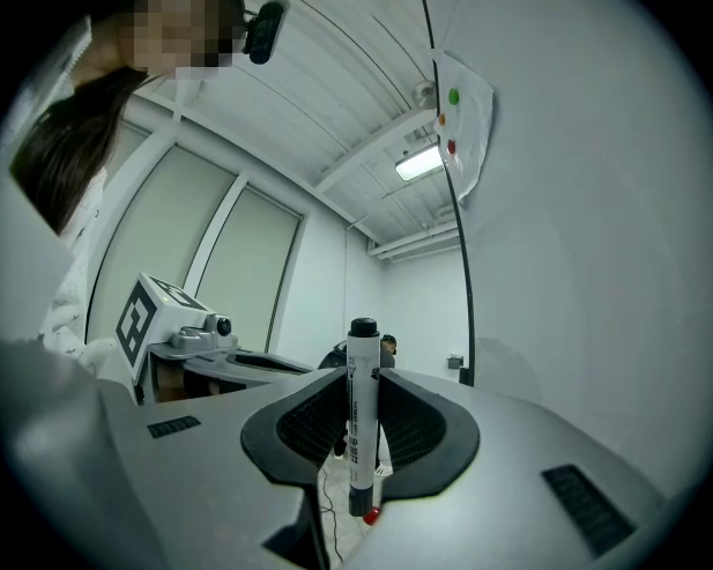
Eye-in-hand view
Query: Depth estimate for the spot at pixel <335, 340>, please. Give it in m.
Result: 1.97 meters
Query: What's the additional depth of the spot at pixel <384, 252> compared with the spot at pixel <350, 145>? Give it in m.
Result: 1.21 meters
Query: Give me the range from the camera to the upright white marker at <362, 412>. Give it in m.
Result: 0.09 meters
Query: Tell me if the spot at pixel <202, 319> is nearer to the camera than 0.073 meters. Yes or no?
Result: no
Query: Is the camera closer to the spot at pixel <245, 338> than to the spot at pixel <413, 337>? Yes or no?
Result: yes
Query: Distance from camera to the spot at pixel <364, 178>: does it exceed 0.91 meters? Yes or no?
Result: yes
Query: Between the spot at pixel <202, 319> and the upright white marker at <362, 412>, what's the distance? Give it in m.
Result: 0.16 meters
